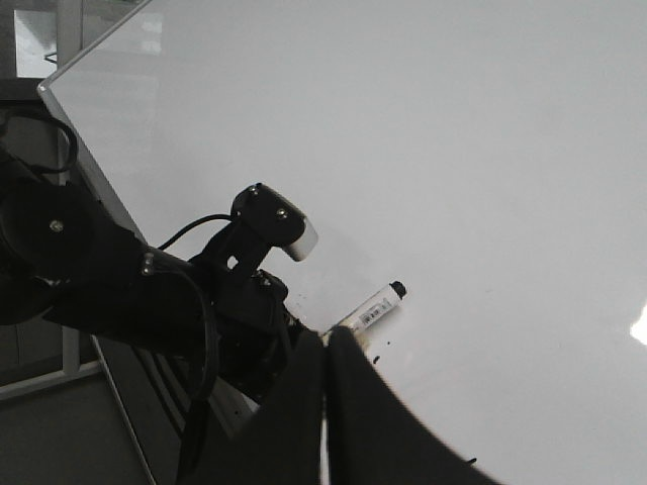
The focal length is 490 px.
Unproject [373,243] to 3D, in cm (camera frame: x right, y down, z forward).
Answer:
(4.1, 1.0, 43.7)

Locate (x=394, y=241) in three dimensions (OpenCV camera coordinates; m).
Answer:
(0.058, 0.009, 0.430)

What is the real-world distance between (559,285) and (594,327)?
3.7 centimetres

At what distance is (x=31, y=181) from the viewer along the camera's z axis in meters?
0.22

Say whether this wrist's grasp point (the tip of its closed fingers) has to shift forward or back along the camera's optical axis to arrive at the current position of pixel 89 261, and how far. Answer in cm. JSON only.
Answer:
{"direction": "forward", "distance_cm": 11.4}

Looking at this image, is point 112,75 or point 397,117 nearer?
point 397,117

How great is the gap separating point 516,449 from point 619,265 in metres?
0.15

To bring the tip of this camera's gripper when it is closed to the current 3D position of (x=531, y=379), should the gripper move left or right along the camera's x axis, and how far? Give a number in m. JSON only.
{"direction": "right", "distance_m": 0.137}

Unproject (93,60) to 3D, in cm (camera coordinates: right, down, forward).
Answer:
(-37.1, -27.2, 79.0)

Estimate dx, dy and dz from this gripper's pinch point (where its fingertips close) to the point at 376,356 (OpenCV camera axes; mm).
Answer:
(37, 65, 267)

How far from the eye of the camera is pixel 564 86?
444 mm

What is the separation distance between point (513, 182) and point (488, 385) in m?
0.17

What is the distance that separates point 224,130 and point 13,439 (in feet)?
3.44

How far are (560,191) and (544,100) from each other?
0.319 feet

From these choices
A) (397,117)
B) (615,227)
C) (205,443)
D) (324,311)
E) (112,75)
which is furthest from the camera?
(112,75)

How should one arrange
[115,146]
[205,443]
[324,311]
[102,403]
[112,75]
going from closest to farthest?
[324,311] < [205,443] < [115,146] < [112,75] < [102,403]

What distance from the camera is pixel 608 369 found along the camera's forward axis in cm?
32.5

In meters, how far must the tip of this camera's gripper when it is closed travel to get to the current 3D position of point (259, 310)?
0.19

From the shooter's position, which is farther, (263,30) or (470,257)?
(263,30)

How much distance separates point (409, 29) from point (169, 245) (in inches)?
13.81

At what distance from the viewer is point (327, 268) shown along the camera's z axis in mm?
441

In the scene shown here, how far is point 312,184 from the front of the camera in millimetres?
496

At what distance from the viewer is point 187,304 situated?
27.3 centimetres

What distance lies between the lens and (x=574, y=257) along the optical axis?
14.51 inches

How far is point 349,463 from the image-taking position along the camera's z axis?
0.07 m

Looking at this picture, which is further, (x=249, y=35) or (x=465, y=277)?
(x=249, y=35)

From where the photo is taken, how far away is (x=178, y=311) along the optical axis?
10.63 inches
